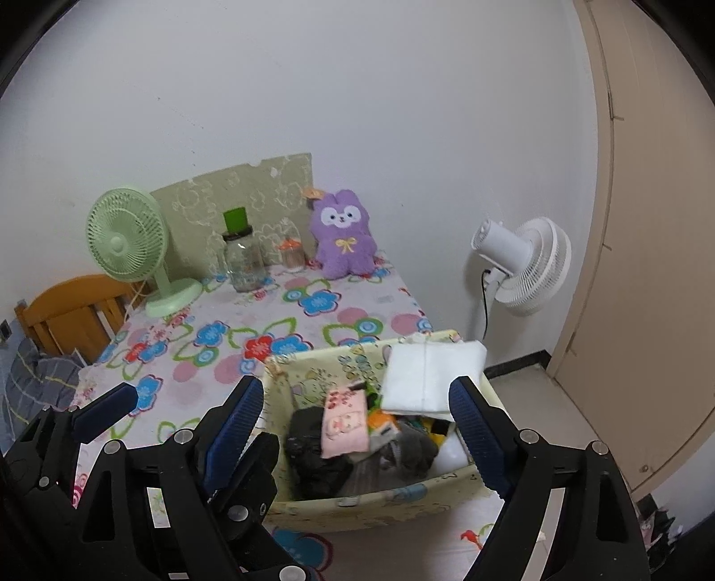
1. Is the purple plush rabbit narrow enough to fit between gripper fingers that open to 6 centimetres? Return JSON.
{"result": false}
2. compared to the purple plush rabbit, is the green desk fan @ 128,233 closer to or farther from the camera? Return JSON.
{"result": "closer"}
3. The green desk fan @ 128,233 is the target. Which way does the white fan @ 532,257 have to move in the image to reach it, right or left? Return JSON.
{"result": "left"}
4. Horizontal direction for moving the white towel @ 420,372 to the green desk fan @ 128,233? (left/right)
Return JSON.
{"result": "left"}
